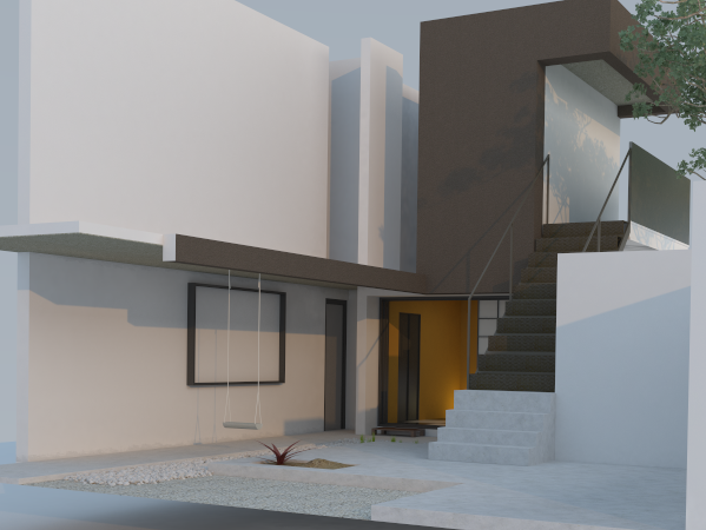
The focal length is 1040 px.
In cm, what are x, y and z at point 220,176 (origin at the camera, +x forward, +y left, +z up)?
(1387, 170, 114)

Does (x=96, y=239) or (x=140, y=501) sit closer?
(x=96, y=239)

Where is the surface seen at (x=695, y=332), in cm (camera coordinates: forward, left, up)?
(643, -217, -42)

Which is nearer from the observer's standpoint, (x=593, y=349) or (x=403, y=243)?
(x=593, y=349)

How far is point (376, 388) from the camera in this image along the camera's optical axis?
50.7 ft

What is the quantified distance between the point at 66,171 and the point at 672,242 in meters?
8.67

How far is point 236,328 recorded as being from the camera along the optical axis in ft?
45.9

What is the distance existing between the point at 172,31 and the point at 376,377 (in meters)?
5.61

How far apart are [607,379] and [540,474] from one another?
5.37ft

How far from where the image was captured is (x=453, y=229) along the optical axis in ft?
46.9

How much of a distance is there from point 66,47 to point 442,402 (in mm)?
8506

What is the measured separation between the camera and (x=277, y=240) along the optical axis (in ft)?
48.8

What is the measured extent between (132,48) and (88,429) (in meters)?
4.42

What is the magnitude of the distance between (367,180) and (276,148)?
1.43m

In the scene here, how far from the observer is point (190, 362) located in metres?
13.1

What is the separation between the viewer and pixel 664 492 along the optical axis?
27.4ft

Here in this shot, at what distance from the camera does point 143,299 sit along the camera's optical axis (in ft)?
41.1

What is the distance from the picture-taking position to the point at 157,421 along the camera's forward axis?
12.6m

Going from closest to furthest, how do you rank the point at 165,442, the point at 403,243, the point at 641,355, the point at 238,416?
the point at 641,355, the point at 165,442, the point at 238,416, the point at 403,243

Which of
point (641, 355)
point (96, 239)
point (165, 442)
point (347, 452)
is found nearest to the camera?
point (96, 239)

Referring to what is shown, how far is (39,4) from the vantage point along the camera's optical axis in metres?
11.5

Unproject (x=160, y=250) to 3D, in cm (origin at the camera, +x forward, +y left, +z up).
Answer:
(1065, 191, 13)

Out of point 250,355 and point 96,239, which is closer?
point 96,239
